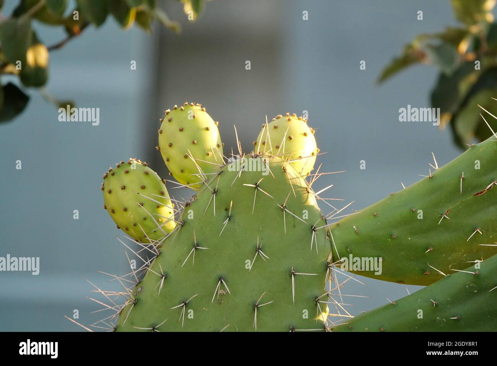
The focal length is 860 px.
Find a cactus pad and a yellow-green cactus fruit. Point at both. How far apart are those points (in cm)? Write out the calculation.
Cactus pad: at (238, 259), depth ≈ 64.5 cm
Yellow-green cactus fruit: at (190, 144), depth ≈ 69.4 cm
Difference in the image plane ≈ 9.6 cm
Depth difference = 69.4 - 64.5 = 4.9 cm
Total distance = √(difference in the image plane² + depth difference²) = √(9.6² + 4.9²) = 10.8 cm
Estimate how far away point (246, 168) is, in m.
0.660
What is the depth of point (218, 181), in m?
0.656
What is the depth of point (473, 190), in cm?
66.2
